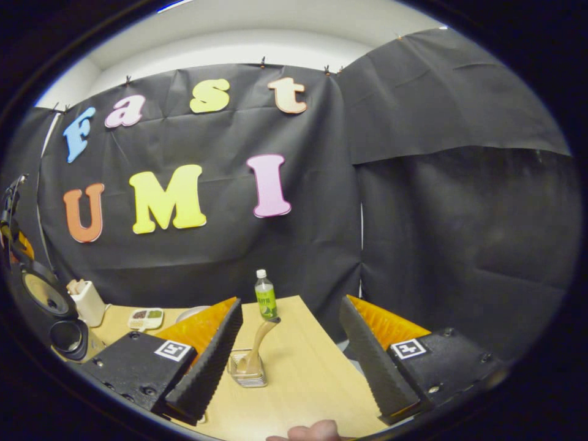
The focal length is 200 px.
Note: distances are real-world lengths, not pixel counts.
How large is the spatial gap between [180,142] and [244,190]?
410 millimetres

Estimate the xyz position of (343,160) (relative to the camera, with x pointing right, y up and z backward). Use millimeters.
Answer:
(250, 346, -927)

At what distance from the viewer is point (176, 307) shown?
70.1 centimetres

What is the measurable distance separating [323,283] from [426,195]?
65.2 centimetres

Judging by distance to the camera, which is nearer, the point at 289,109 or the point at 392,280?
the point at 392,280

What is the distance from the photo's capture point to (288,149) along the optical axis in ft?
2.784

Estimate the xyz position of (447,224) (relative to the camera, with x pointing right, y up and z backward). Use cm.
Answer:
(54.6, -1.1, -53.6)

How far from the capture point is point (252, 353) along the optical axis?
1.076ft

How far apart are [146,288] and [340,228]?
0.987 metres

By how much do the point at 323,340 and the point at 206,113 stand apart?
1.140 metres

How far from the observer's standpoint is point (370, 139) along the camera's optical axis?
813 mm

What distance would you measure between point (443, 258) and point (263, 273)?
64.9 centimetres

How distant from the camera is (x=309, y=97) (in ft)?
2.919

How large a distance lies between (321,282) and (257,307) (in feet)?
1.199

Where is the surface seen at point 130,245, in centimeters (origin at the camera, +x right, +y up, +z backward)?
(-72.8, -12.3, -63.6)

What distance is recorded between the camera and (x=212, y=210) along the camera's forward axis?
770 mm

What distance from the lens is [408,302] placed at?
2.236 ft

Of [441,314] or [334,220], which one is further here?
[334,220]

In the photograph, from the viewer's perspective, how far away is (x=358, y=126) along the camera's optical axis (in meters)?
0.865

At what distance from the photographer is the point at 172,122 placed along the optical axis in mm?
678

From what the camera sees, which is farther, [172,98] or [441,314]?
[172,98]
